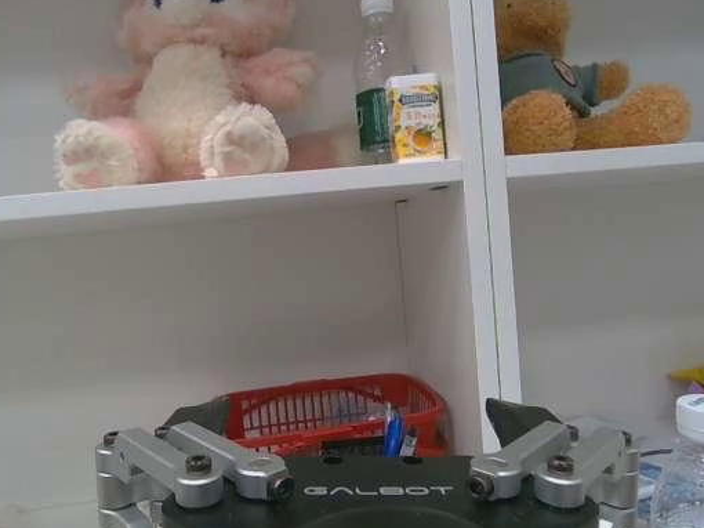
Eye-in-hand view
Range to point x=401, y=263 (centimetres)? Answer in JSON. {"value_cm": 68.8}
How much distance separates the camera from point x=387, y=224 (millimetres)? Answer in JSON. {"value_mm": 686}
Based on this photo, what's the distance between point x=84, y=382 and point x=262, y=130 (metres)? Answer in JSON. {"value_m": 0.402}
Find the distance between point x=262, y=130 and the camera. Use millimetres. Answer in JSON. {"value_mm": 438}
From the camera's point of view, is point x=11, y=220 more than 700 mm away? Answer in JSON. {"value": false}
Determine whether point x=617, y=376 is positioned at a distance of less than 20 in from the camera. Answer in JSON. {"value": false}
